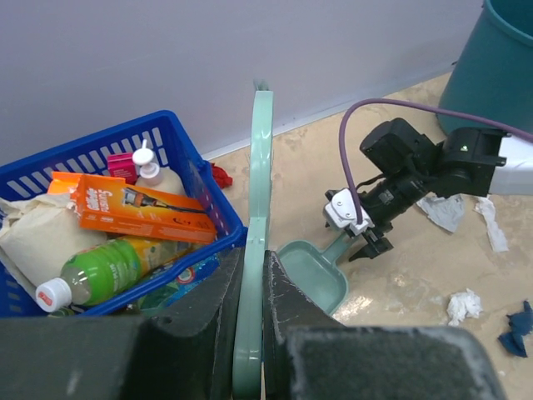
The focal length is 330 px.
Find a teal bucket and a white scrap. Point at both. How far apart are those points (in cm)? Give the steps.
Teal bucket: pixel (489, 85), depth ~ 59.1 cm
White scrap: pixel (465, 303), depth ~ 52.8 cm
Gap across the image ~ 39.1 cm
Depth gap = 59.1 - 52.8 = 6.3 cm
Straight-line distance = sqrt(gap across the image**2 + depth gap**2) = sqrt(39.1**2 + 6.3**2) = 39.6 cm
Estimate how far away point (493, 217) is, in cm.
64.0
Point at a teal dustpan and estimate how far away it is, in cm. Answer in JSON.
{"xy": [311, 267], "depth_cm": 57.9}
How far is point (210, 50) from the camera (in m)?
0.552
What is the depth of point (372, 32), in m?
0.681
